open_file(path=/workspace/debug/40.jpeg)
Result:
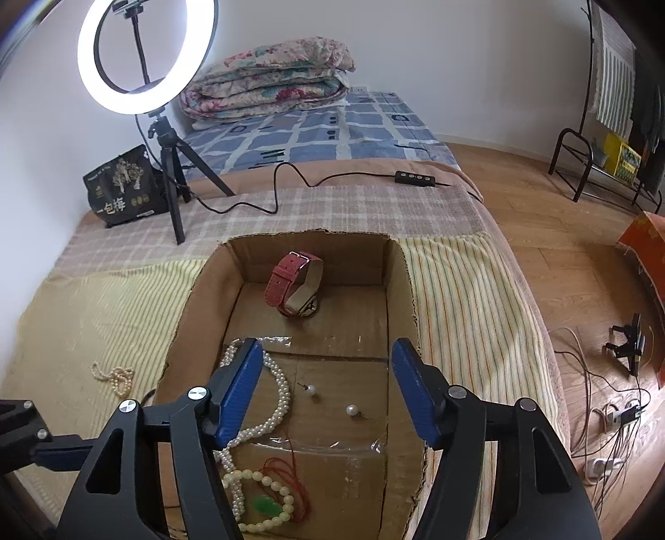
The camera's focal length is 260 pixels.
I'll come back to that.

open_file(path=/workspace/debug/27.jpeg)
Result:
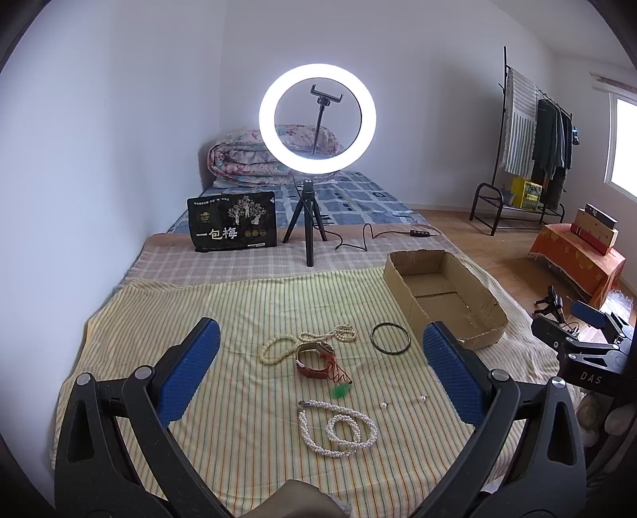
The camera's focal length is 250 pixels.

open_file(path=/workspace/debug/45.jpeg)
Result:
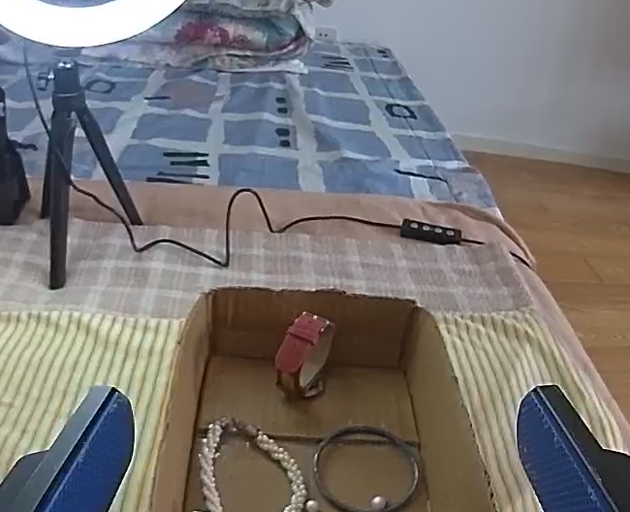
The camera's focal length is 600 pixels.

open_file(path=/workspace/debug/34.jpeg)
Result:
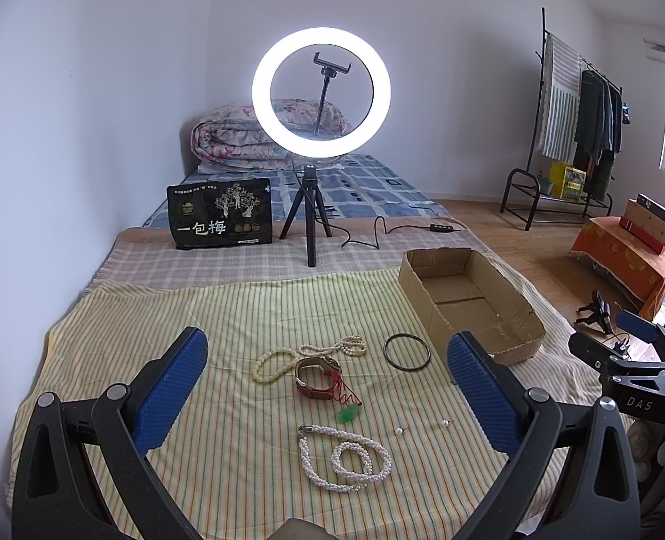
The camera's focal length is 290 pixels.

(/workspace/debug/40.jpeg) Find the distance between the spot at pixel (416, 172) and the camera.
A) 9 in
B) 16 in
B)
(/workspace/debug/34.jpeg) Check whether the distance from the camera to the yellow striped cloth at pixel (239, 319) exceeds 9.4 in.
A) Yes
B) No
A)
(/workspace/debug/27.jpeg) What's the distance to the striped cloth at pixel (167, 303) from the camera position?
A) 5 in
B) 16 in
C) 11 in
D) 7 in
B)
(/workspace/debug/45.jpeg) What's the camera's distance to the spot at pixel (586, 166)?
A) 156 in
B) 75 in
B)
